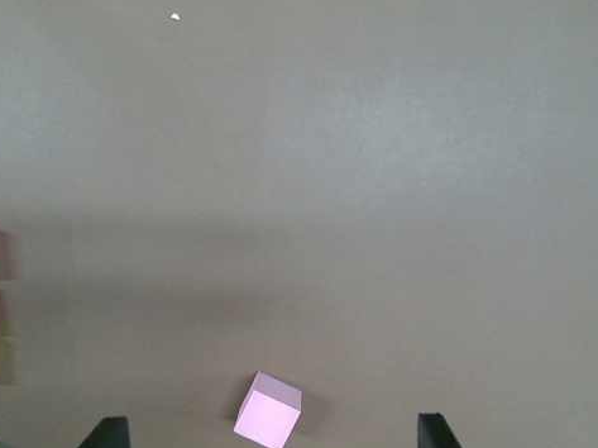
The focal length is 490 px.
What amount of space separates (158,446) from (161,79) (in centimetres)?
47.4

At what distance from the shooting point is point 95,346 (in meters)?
0.632

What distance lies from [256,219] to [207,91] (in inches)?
6.44

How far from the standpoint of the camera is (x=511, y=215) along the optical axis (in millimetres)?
597

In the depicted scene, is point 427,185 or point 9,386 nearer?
point 427,185

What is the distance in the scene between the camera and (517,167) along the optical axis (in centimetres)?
59.1

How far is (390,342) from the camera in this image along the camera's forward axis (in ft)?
2.030

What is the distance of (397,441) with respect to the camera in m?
0.633

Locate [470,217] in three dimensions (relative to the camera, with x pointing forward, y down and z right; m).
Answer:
(0.599, -0.008, 0.212)

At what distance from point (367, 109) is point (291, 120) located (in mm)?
92

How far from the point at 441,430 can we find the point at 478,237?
50.7cm

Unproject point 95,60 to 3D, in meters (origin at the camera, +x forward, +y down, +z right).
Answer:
(0.594, -0.196, -0.244)

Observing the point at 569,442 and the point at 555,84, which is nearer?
the point at 555,84

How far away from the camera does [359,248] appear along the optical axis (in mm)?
608

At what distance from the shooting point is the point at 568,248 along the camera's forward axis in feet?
1.965

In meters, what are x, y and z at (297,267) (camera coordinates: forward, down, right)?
(0.613, 0.055, -0.002)

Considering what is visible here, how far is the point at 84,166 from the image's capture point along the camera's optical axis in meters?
0.608

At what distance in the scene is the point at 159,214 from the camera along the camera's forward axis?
0.611m

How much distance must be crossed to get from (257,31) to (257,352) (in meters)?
0.395

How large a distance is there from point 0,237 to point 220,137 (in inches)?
12.16

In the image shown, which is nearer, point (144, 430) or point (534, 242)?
point (534, 242)
